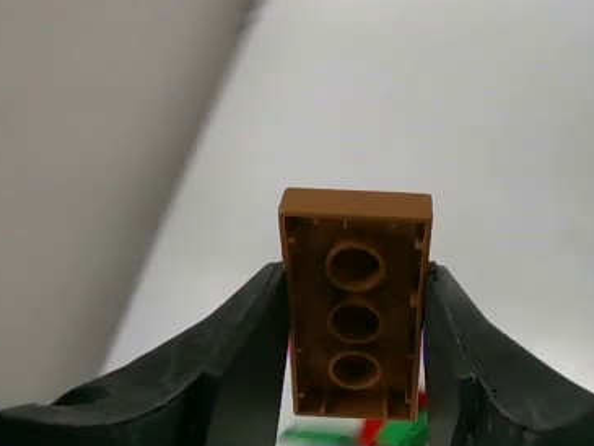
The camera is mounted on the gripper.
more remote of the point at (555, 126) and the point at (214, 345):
The point at (555, 126)
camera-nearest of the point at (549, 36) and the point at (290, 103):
The point at (549, 36)
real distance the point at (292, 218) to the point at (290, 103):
64.9 centimeters
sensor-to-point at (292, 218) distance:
13.4 centimeters
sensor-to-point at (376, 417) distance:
16.5 centimeters
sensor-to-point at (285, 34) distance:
82.9 centimeters
